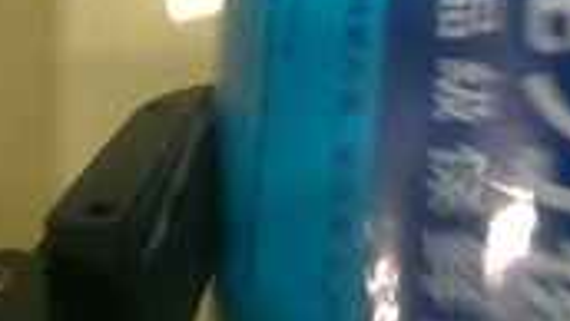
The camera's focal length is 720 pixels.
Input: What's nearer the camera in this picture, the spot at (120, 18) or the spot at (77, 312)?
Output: the spot at (77, 312)
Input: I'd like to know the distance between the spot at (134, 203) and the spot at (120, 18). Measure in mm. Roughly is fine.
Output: approximately 215 millimetres
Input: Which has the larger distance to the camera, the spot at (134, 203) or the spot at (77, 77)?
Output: the spot at (77, 77)
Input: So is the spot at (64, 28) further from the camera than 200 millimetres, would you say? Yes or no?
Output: yes
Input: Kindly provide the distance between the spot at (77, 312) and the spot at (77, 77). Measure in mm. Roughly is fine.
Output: approximately 215 millimetres
